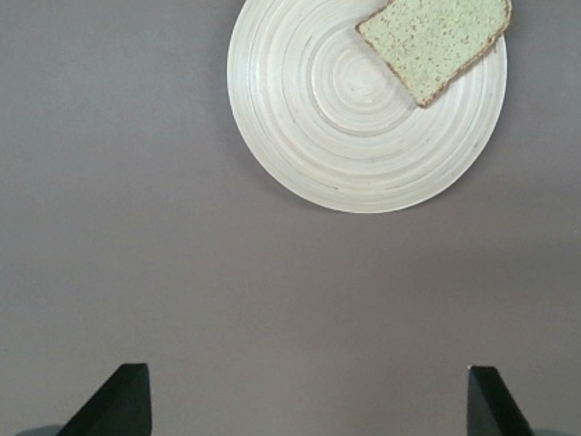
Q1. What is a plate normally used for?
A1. A plate is normally used for holding or serving food.

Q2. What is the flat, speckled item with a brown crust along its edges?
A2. It is a slice of bread.

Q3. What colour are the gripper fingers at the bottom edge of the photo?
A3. Black

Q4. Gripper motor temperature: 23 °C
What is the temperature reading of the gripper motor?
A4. 23 °C

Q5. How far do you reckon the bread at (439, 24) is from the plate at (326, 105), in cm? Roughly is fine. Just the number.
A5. 15

